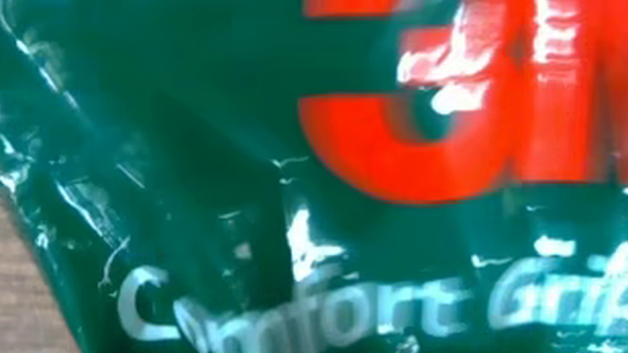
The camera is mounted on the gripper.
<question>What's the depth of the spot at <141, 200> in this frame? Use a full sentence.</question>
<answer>As far as I can tell, the spot at <141, 200> is 87mm from the camera.</answer>
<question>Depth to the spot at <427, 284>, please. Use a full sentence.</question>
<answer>The estimated depth of the spot at <427, 284> from the camera is 90mm.</answer>
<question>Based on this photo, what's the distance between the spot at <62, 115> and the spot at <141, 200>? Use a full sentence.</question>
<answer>The actual distance between the spot at <62, 115> and the spot at <141, 200> is close to 14mm.</answer>
